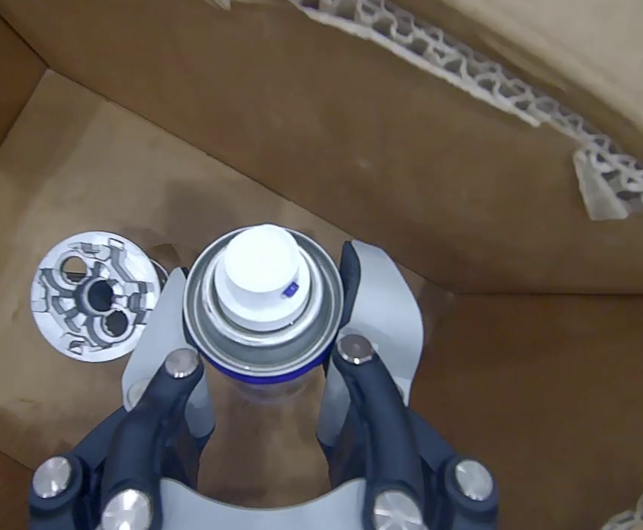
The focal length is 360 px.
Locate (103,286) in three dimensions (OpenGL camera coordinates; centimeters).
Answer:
(-10.0, -1.1, -15.8)

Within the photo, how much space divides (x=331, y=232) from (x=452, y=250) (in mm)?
76

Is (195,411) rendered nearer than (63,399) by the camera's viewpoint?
Yes

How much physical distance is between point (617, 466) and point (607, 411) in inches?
0.61

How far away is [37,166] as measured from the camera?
7.81 inches

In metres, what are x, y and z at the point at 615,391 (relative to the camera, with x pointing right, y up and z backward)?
(0.082, -0.036, -0.107)

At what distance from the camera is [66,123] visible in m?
0.202

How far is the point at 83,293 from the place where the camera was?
0.508 ft

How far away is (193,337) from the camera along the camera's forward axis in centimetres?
9.1

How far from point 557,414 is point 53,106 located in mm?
291

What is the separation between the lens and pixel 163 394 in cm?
7.8

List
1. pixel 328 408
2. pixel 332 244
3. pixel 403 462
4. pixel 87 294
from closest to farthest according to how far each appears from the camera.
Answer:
pixel 403 462, pixel 328 408, pixel 87 294, pixel 332 244

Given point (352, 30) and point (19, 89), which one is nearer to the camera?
point (352, 30)

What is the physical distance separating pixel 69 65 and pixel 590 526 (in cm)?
28.4

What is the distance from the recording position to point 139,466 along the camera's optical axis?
6.4cm

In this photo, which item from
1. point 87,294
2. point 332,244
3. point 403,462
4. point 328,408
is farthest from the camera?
point 332,244

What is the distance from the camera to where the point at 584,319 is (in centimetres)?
13.0

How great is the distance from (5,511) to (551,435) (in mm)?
247

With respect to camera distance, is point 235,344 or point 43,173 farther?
point 43,173

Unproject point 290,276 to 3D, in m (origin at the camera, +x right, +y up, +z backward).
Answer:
(-0.007, -0.003, -0.082)

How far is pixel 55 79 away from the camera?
20.1 cm

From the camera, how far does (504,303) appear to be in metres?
0.178

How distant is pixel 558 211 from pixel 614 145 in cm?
2.8
